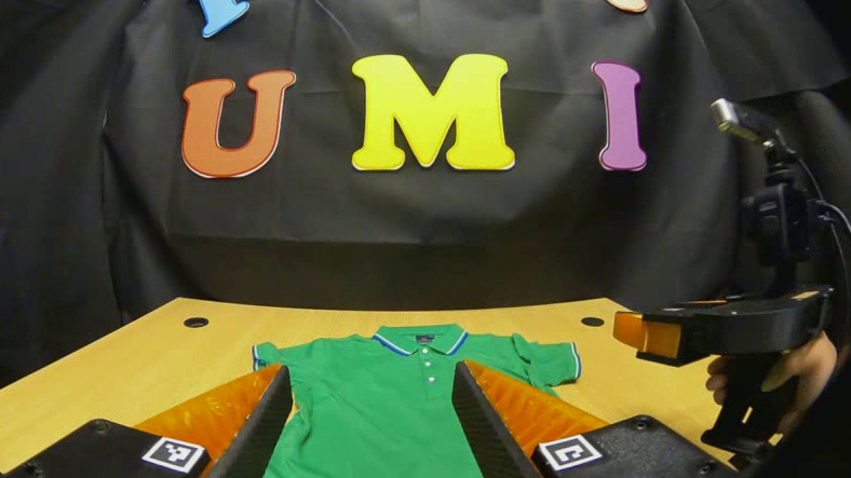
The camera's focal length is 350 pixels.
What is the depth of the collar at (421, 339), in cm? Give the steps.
True size ≈ 14.9 cm
Edges: (378, 341), (466, 338)
Apparent size = sqrt((466 - 378)^2 + (341 - 338)^2) = 88 px
Depth = focal length * true size / apparent size = 350 * 14.9 / 88 = 59.3 cm
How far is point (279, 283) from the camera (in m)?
0.738
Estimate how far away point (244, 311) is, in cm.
69.8
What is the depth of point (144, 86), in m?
0.706
